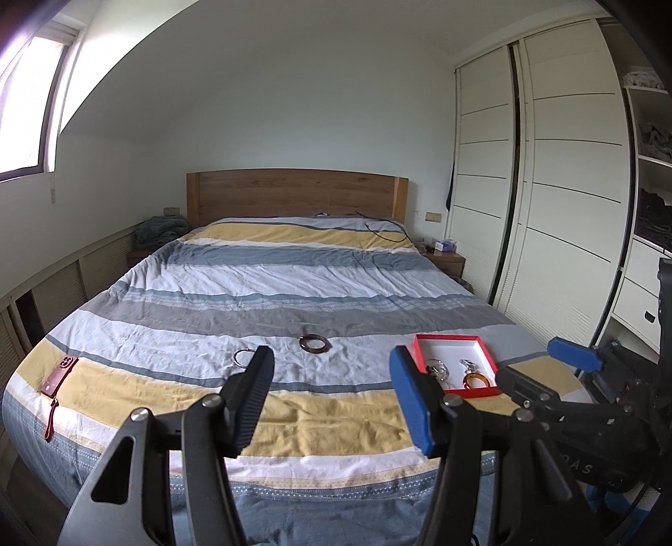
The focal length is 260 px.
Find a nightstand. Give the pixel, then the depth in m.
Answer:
[447,263], 1.974 m

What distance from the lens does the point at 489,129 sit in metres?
1.48

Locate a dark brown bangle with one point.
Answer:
[313, 342]

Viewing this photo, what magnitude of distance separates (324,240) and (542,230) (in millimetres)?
1411

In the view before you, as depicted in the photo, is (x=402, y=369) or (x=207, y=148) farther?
(x=207, y=148)

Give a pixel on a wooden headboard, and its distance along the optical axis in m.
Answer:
[294,193], 1.944 m

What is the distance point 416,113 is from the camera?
6.031 feet

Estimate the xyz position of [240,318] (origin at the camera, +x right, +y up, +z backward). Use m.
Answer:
(-0.282, -0.110, -0.748)

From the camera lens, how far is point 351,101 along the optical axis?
1758 millimetres

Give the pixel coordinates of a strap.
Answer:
[50,422]

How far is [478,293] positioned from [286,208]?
1673mm

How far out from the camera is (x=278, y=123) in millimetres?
1759

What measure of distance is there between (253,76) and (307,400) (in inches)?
91.19

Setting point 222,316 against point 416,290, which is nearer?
point 222,316

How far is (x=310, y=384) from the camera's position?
530 mm

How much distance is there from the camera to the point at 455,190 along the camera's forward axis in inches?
81.74

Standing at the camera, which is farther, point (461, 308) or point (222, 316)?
point (461, 308)

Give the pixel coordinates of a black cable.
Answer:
(389, 240)

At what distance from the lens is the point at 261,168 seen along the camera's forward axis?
1870mm

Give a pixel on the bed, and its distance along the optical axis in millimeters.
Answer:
[294, 303], 869 millimeters

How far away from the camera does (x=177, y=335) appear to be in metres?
0.63

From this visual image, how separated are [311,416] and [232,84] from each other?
2.35 m

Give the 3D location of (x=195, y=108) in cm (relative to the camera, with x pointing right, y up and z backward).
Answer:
(-115.5, 146.7, -157.0)
